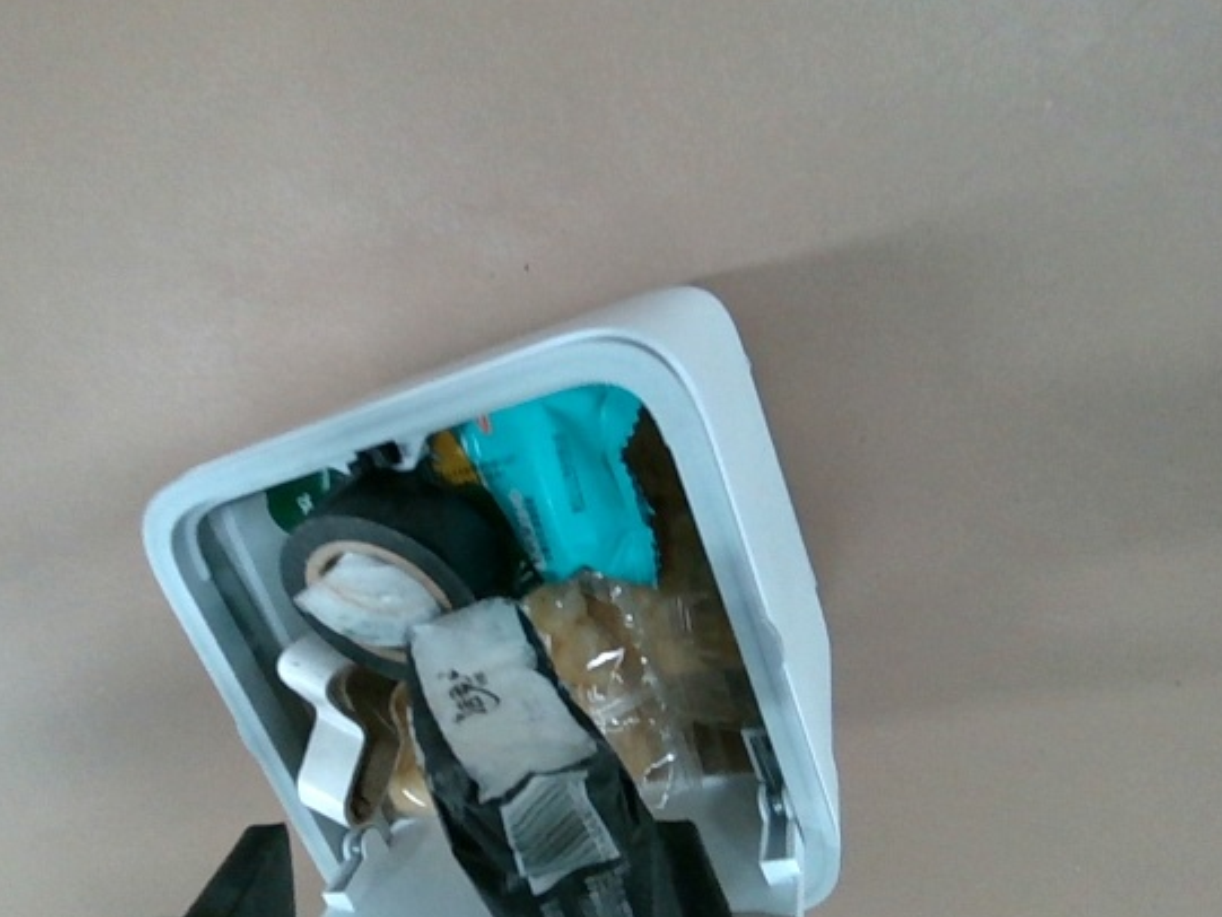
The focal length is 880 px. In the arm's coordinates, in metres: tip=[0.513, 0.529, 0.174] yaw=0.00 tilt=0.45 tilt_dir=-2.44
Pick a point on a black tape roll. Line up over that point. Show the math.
Black tape roll: at (378, 561)
Going straight down, the gripper lands at: (497, 812)
Gap right in the image ≈ -0.044 m
Gap up in the image ≈ 0.033 m
Image right, in the arm's axes = (cos(yaw), sin(yaw)) = (cos(0.00), sin(0.00)) = (1.000, 0.000)
Image up, in the arm's axes = (-sin(yaw), cos(yaw)) = (0.000, 1.000)
Move = gap right × image right + gap up × image up = -0.044 × (1.000, 0.000) + 0.033 × (0.000, 1.000) = (-0.044, 0.033) m
Goal = tip + move = (0.513, 0.529) + (-0.044, 0.033) = (0.469, 0.562) m
Length of the move = √((-0.044)² + 0.033²) = 0.055 m
Already lined up (within 0.02 m)? 0.055 ≥ 0.02, so no
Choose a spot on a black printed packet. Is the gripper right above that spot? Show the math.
Black printed packet: at (556, 866)
Going straight down, the gripper lands at: (497, 812)
Gap right in the image ≈ 0.011 m
Gap up in the image ≈ -0.012 m
Image right, in the arm's axes = (cos(yaw), sin(yaw)) = (cos(0.00), sin(0.00)) = (1.000, 0.000)
Image up, in the arm's axes = (-sin(yaw), cos(yaw)) = (0.000, 1.000)
Move = gap right × image right + gap up × image up = 0.011 × (1.000, 0.000) + (-0.012) × (0.000, 1.000) = (0.011, -0.012) m
Goal = tip + move = (0.513, 0.529) + (0.011, -0.012) = (0.524, 0.517) m
Length of the move = √(0.011² + (-0.012)²) = 0.016 m
Lined up (within 0.02 m)? 0.016 < 0.02, so yes
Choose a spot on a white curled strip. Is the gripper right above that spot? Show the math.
White curled strip: at (328, 730)
Going straight down, the gripper lands at: (497, 812)
Gap right in the image ≈ -0.065 m
Gap up in the image ≈ -0.021 m, ignoring height (the point only appears above the landing spot because of the viewpoint)
Image right, in the arm's axes = (cos(yaw), sin(yaw)) = (cos(0.00), sin(0.00)) = (1.000, 0.000)
Image up, in the arm's axes = (-sin(yaw), cos(yaw)) = (0.000, 1.000)
Move = gap right × image right + gap up × image up = -0.065 × (1.000, 0.000) + (-0.021) × (0.000, 1.000) = (-0.065, -0.021) m
Goal = tip + move = (0.513, 0.529) + (-0.065, -0.021) = (0.448, 0.508) m
Length of the move = √((-0.065)² + (-0.021)²) = 0.068 m
Lined up (within 0.02 m)? 0.068 ≥ 0.02, so no
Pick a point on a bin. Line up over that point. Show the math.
Bin: at (760, 561)
Going straight down, the gripper lands at: (497, 812)
Gap right in the image ≈ 0.042 m
Gap up in the image ≈ 0.041 m
Image right, in the arm's axes = (cos(yaw), sin(yaw)) = (cos(0.00), sin(0.00)) = (1.000, 0.000)
Image up, in the arm's axes = (-sin(yaw), cos(yaw)) = (0.000, 1.000)
Move = gap right × image right + gap up × image up = 0.042 × (1.000, 0.000) + 0.041 × (0.000, 1.000) = (0.042, 0.041) m
Goal = tip + move = (0.513, 0.529) + (0.042, 0.041) = (0.555, 0.570) m
Length of the move = √(0.042² + 0.041²) = 0.059 m
Already lined up (within 0.02 m)? 0.059 ≥ 0.02, so no
